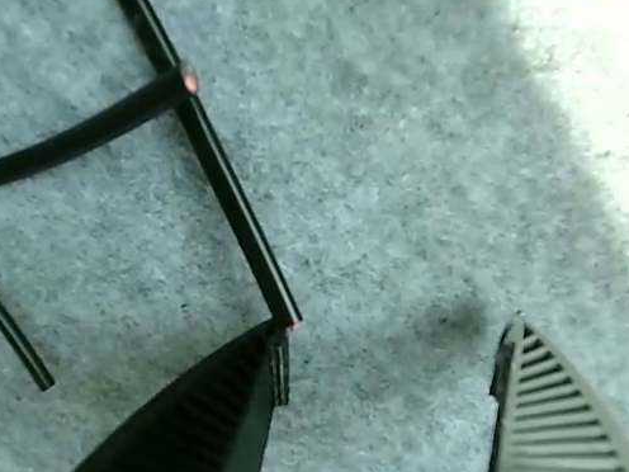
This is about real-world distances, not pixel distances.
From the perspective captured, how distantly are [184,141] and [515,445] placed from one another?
8.1 cm

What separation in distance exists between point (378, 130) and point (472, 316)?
0.049 m

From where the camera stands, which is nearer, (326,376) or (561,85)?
(561,85)

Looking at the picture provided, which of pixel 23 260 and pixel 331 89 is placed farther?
pixel 23 260

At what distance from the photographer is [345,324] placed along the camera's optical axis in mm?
132

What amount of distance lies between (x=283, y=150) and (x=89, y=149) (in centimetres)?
3.6

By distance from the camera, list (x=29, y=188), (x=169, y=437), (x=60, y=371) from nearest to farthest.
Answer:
(x=169, y=437)
(x=29, y=188)
(x=60, y=371)

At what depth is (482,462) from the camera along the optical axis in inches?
5.87

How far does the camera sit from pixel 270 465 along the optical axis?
155 millimetres

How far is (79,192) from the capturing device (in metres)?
0.122

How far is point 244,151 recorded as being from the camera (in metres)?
0.116

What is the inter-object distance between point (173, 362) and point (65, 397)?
0.033 metres

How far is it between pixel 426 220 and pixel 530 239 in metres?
0.022

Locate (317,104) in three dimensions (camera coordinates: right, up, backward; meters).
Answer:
(0.001, 0.025, -0.110)

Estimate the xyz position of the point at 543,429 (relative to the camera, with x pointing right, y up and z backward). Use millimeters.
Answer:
(35, -30, -88)

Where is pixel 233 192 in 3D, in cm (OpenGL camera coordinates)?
(-1.6, 0.9, -11.7)

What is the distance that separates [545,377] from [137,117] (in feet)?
0.273

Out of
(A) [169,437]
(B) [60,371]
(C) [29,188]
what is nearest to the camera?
(A) [169,437]

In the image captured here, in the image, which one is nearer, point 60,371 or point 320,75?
point 320,75

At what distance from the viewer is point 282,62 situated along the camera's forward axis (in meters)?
0.107

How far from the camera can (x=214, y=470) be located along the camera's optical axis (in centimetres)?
8.5

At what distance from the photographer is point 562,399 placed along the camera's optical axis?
95mm

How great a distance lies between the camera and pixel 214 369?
0.350 ft
